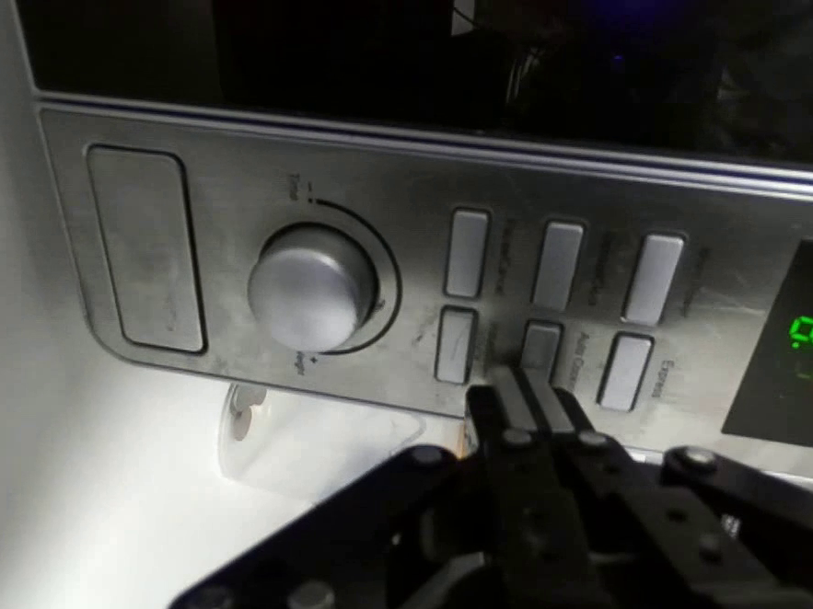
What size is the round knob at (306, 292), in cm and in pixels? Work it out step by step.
Real size ~ 3.1 cm
Edge pixels: (268, 331), (356, 243)
Size in pixels = sqrt((356 - 268)**2 + (331 - 243)**2) = 124 px
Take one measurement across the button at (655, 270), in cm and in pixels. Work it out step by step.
Real size ~ 2.2 cm
Edge pixels: (640, 324), (666, 235)
Size in pixels = sqrt((666 - 640)**2 + (324 - 235)**2) = 93 px
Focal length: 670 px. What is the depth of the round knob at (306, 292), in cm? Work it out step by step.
Depth = focal length * real size / size in pixels = 670 * 3.1 / 124 = 16.8 cm
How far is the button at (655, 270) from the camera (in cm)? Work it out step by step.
Depth = focal length * real size / size in pixels = 670 * 2.2 / 93 = 15.8 cm
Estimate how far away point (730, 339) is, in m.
0.157
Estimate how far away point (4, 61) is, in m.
0.176
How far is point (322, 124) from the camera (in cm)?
15.0
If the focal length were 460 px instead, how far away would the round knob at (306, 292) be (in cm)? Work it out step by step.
Depth = focal length * real size / size in pixels = 460 * 3.1 / 124 = 11.5 cm
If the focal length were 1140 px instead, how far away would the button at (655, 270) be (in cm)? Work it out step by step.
Depth = focal length * real size / size in pixels = 1140 * 2.2 / 93 = 27.0 cm
